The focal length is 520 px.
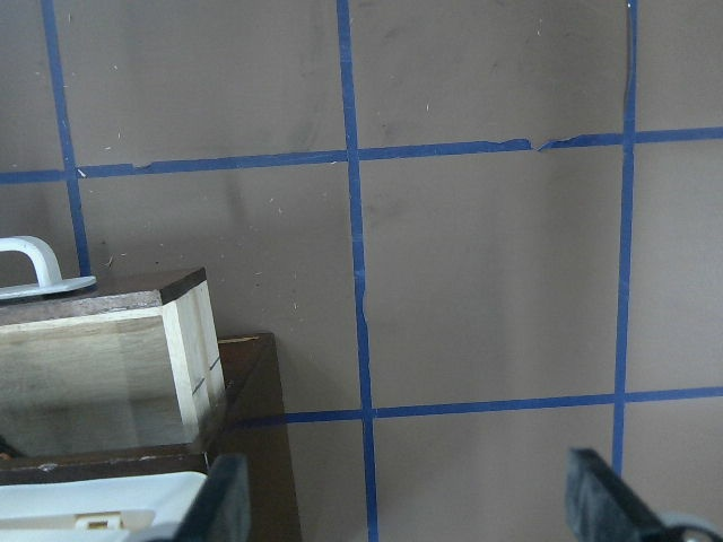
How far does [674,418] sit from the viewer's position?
0.496m

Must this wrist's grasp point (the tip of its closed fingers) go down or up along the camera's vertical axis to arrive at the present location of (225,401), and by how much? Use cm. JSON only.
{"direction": "down", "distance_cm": 2.6}

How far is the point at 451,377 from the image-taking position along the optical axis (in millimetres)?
487

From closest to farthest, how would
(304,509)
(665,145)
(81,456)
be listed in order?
(81,456) → (665,145) → (304,509)

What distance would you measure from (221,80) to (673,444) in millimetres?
531

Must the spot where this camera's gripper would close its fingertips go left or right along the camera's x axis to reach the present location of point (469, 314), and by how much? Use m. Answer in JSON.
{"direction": "right", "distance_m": 0.084}

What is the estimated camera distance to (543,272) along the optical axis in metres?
0.469

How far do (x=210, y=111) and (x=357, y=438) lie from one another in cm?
32.3

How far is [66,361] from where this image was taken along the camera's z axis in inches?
13.84

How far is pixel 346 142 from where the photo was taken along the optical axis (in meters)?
0.446

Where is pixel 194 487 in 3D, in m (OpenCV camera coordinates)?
(-0.088, 0.112, 0.275)

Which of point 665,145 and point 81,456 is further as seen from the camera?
point 665,145

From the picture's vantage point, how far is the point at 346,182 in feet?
1.485

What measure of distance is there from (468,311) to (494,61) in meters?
0.214

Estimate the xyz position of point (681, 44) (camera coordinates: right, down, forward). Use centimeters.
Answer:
(26.5, -19.1, 43.3)

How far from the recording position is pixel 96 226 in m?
0.458

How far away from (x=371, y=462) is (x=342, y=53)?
37.0 cm

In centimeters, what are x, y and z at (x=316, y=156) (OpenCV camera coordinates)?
(-3.9, -10.1, 44.8)

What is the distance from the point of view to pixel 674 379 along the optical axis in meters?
0.489

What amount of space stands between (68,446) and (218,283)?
0.172 meters

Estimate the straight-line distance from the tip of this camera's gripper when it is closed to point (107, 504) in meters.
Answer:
0.195

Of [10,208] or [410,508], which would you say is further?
[410,508]

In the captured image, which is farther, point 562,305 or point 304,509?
point 304,509

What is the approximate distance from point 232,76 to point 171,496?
1.063 feet

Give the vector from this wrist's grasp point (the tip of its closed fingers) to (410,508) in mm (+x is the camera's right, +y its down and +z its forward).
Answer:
(34, 172, 352)

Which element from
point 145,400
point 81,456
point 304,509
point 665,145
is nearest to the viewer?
point 81,456

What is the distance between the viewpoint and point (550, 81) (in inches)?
17.24
